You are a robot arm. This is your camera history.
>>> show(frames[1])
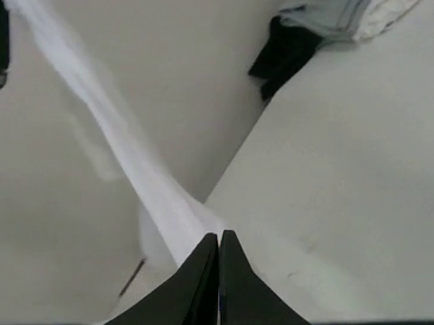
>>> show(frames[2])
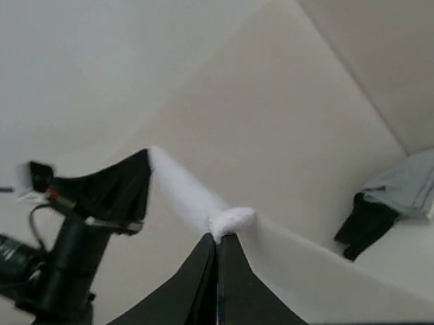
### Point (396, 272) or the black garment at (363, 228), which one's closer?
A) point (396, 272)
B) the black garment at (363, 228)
A)

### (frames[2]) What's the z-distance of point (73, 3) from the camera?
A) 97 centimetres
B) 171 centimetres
A)

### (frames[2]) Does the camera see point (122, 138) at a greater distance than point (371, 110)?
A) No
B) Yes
A)

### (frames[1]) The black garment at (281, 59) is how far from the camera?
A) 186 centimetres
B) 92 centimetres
B)

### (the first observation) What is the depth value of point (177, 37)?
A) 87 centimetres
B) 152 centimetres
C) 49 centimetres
A)

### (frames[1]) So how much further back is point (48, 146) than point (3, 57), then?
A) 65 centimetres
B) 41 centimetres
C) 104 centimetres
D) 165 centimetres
B)

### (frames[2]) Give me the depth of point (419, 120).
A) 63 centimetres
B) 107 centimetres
B)

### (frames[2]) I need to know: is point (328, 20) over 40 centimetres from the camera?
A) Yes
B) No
A)

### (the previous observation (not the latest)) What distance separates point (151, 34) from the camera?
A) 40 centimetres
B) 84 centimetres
B)

